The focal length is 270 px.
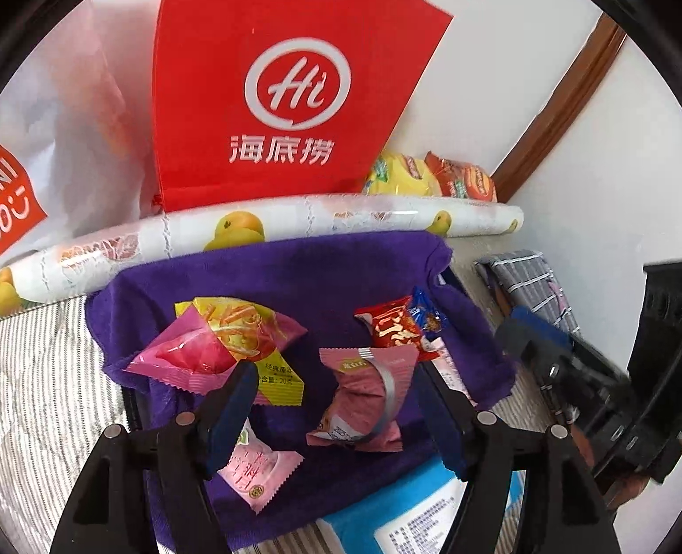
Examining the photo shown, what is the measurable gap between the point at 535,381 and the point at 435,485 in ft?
0.89

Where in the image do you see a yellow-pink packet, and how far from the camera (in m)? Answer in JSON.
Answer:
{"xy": [252, 332], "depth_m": 0.143}

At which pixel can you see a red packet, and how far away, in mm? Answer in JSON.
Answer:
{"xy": [396, 332], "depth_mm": 222}

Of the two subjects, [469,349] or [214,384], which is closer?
[214,384]

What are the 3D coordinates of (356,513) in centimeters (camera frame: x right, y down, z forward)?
(1.0, 13.1, 10.8)

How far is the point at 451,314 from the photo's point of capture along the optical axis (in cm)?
27.8

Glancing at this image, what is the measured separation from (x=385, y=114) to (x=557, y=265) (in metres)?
0.57

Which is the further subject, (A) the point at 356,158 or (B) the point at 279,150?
(A) the point at 356,158

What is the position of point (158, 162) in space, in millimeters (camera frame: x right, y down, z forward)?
(-152, -99, 176)

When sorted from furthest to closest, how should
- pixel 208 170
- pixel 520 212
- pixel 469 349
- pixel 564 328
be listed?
pixel 520 212
pixel 564 328
pixel 469 349
pixel 208 170

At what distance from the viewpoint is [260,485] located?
0.13 m

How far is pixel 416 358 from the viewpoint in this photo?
0.20 m

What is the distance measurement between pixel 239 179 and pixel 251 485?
24.7cm

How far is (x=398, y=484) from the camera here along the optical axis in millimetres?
127

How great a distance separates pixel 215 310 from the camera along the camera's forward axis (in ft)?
0.47

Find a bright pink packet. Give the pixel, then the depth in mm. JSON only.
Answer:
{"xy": [186, 358], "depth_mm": 125}

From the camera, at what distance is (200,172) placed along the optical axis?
8.07 inches

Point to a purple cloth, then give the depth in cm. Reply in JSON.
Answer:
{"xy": [296, 270], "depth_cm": 24.2}

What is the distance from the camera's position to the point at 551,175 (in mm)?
468

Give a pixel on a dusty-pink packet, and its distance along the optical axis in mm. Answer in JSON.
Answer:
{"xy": [367, 393], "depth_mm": 155}

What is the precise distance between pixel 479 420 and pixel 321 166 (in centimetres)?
24.9

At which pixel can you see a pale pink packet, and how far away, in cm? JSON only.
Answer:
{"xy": [261, 473], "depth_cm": 13.0}

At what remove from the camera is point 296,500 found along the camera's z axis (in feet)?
0.41
